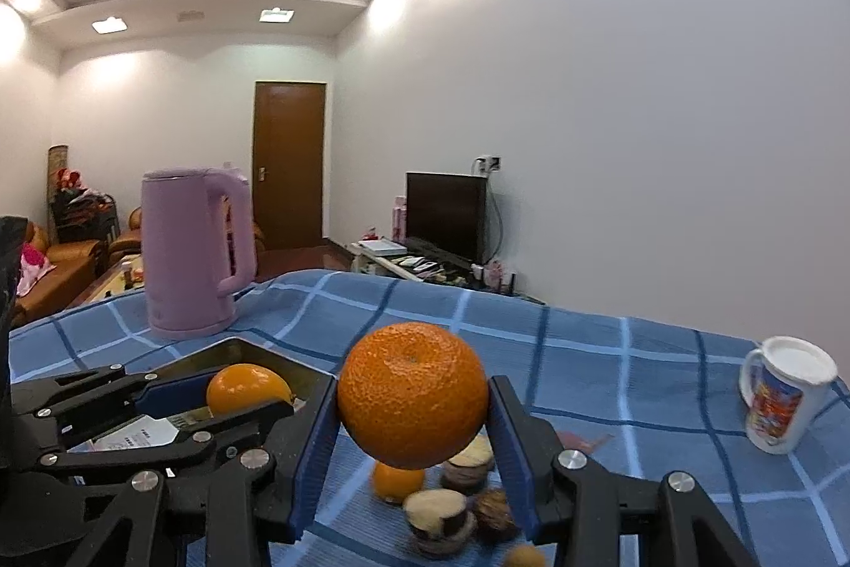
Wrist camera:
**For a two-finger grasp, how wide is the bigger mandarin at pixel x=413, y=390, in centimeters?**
approx. 4.3 centimeters

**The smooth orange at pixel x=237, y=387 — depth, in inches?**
approx. 6.1 inches

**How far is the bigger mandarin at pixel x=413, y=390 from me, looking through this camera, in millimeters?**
approx. 100 millimeters

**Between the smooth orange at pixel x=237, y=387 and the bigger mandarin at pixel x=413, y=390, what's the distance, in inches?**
approx. 3.9 inches

